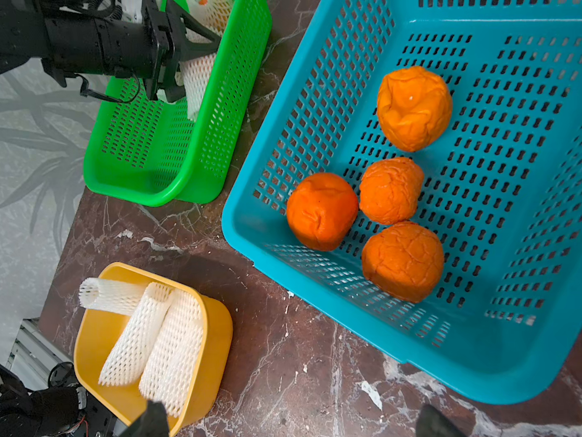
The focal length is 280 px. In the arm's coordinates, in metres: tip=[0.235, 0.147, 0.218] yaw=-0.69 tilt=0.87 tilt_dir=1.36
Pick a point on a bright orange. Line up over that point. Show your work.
Bright orange: at (403, 254)
Spot straight below the gripper: (395, 368)
Gap right in the picture ≈ 0.025 m
Gap up in the picture ≈ 0.086 m
Picture right, in the arm's axes = (cos(yaw), sin(yaw)) = (cos(-0.69), sin(-0.69)) = (0.771, -0.637)
Picture up, in the arm's axes = (-sin(yaw), cos(yaw)) = (0.637, 0.771)
Move = gap right × picture right + gap up × picture up = 0.025 × (0.771, -0.637) + 0.086 × (0.637, 0.771) = (0.074, 0.050) m
New position = tip + move = (0.235, 0.147) + (0.074, 0.050) = (0.309, 0.197) m
Length of the move = √(0.074² + 0.050²) = 0.089 m
Lined up before moving (within 0.02 m)? 0.089 ≥ 0.02, so no
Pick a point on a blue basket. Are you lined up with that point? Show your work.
Blue basket: at (573, 79)
Spot straight below the gripper: (395, 368)
Gap right in the picture ≈ 0.175 m
Gap up in the picture ≈ 0.233 m
Picture right, in the arm's axes = (cos(yaw), sin(yaw)) = (cos(-0.69), sin(-0.69)) = (0.771, -0.637)
Picture up, in the arm's axes = (-sin(yaw), cos(yaw)) = (0.637, 0.771)
Move = gap right × picture right + gap up × picture up = 0.175 × (0.771, -0.637) + 0.233 × (0.637, 0.771) = (0.283, 0.068) m
New position = tip + move = (0.235, 0.147) + (0.283, 0.068) = (0.518, 0.215) m
Length of the move = √(0.283² + 0.068²) = 0.291 m
Lined up (within 0.02 m)? 0.291 ≥ 0.02, so no
